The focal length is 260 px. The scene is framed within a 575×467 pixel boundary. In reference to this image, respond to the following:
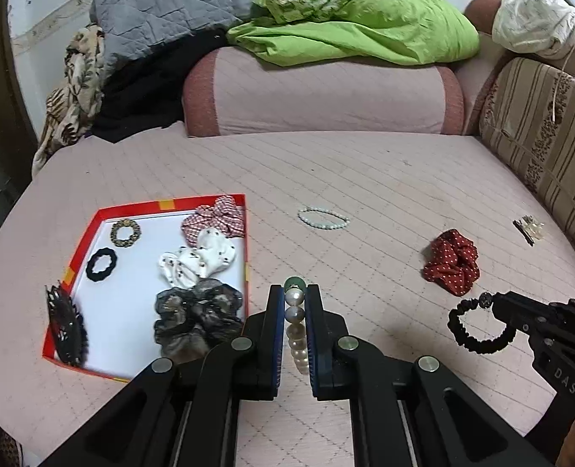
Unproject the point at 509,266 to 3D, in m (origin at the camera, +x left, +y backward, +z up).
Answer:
(-0.347, -0.295, -0.055)

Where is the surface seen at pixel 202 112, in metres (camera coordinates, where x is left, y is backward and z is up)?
(0.215, -0.571, 0.300)

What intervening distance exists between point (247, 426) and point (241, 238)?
0.232 meters

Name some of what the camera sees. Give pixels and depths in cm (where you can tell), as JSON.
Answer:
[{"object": "striped cushion", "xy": [572, 146]}, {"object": "red tray", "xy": [86, 238], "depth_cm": 31.6}, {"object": "red dotted scrunchie", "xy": [451, 262], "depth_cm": 28.3}, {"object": "white pearl bracelet", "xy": [296, 332]}, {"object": "pale green bead bracelet", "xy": [322, 217]}, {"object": "pink bolster", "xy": [322, 90], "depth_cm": 55.5}]

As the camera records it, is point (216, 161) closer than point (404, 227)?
No

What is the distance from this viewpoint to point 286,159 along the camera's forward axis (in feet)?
1.610

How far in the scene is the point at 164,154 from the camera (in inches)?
20.74

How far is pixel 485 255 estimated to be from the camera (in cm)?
31.8

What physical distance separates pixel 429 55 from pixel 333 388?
2.543 ft

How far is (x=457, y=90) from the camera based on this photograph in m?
0.565

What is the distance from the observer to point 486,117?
0.547 m

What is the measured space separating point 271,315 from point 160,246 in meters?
0.291

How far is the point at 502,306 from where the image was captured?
0.139m

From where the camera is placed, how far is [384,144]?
541 mm

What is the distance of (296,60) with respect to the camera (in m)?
0.510

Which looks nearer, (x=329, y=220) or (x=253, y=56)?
(x=329, y=220)

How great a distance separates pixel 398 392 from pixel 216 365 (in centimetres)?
5.7

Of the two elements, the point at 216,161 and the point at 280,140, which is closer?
the point at 216,161
